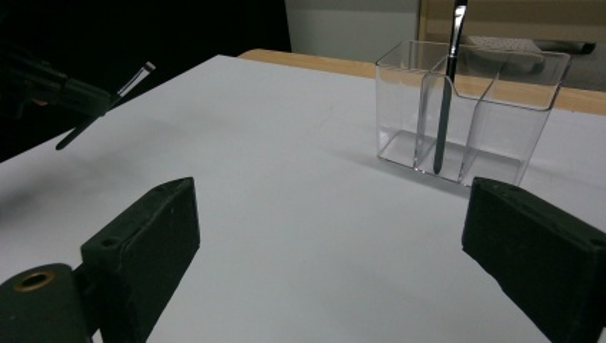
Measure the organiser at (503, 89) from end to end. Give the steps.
Physical span ≈ 12.3 cm
Opposite edges: (378, 108), (544, 122)
Span in the image = √((544 - 378)² + (122 - 108)²) = 167 px
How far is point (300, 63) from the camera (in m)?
0.606
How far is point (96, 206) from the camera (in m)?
0.335
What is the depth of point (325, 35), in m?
1.658
